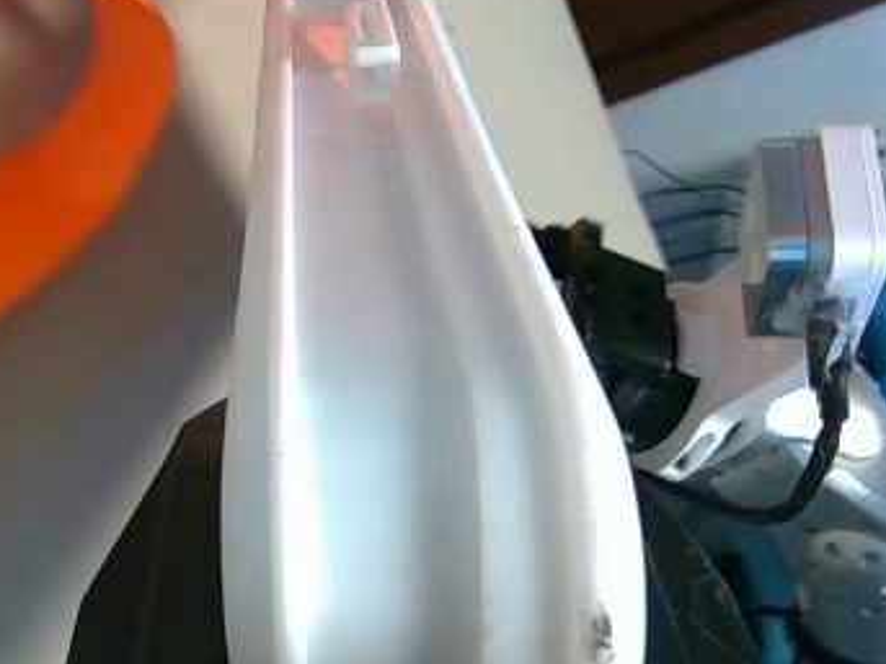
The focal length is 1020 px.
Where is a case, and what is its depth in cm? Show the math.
Position in the image: (399, 352)
Edges: (231, 387), (598, 379)
Apparent span = √((598 - 231)² + (387 - 379)²) = 367 px
Actual span ≈ 3.1 cm
Depth = focal length · actual span / apparent span = 1020 · 3.1 / 367 = 8.6 cm
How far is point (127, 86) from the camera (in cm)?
23.8
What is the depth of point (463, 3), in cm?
52.6
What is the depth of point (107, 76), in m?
0.235
